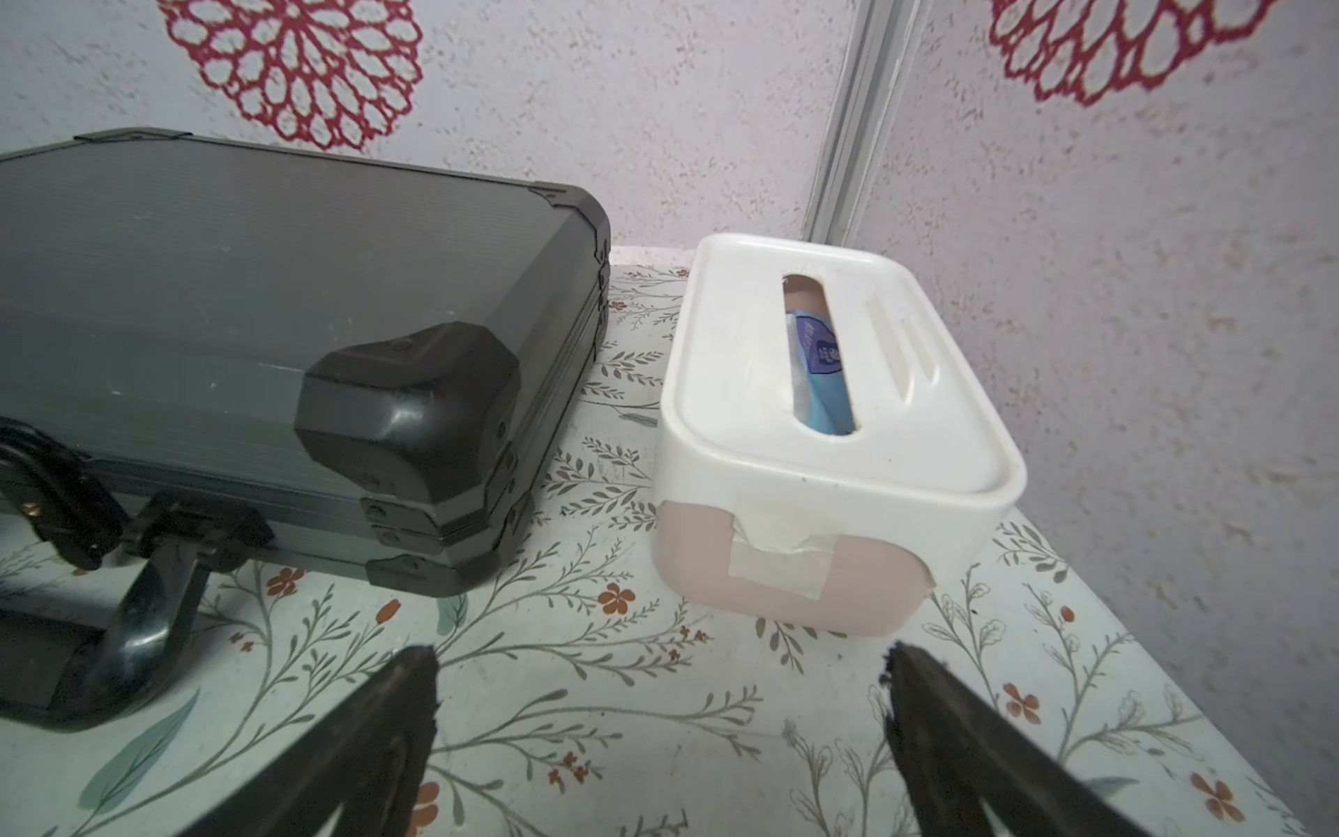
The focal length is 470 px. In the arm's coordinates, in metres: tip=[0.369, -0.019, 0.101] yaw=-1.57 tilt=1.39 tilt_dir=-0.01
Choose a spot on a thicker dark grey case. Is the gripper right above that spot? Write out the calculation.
Thicker dark grey case: pixel (300, 335)
Spot straight below the gripper: (648, 822)
Error right in the picture: about -0.125 m
Error up in the picture: about 0.093 m
Picture right, in the arm's axes = (cos(yaw), sin(yaw)) = (cos(-1.57), sin(-1.57)) = (0.001, -1.000)
Picture up, in the arm's axes = (-sin(yaw), cos(yaw)) = (1.000, 0.001)
Move = error right * picture right + error up * picture up = -0.125 * (0.001, -1.000) + 0.093 * (1.000, 0.001) = (0.093, 0.125) m
Goal = tip + move = (0.369, -0.019) + (0.093, 0.125) = (0.462, 0.106) m
Distance to move = sqrt(0.093^2 + 0.125^2) = 0.156 m
Lined up (within 0.02 m)? 0.156 >= 0.02, so no
